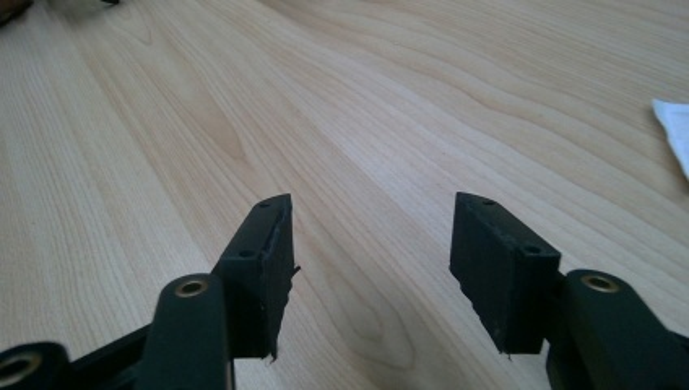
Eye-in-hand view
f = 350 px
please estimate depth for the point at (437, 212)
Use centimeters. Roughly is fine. 14
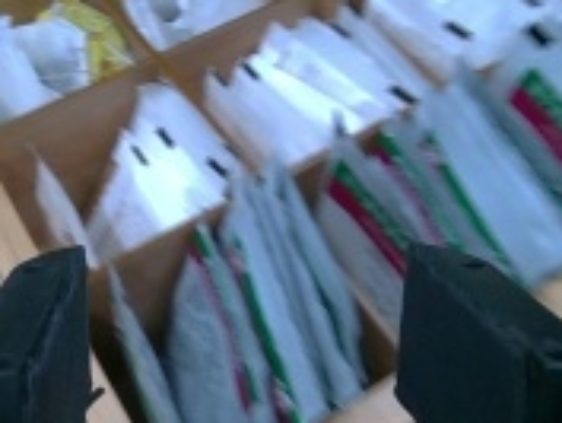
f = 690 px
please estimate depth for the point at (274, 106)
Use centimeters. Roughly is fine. 23
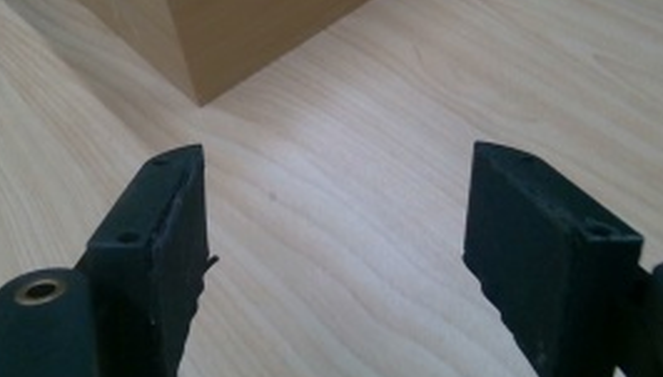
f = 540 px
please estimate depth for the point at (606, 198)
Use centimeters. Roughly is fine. 24
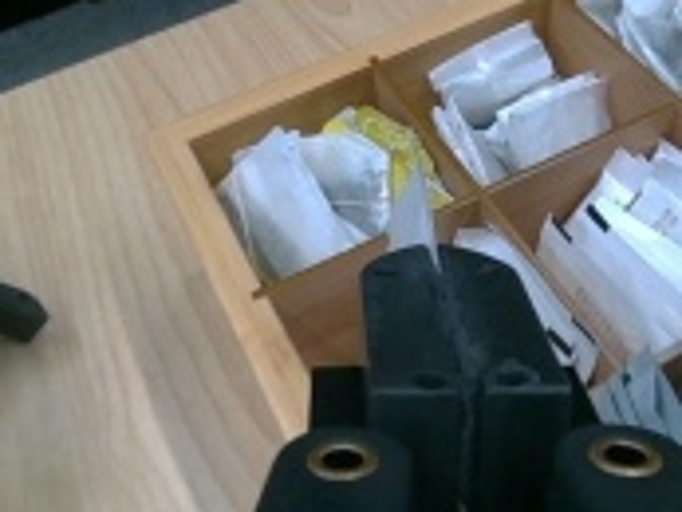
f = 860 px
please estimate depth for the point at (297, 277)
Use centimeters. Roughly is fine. 24
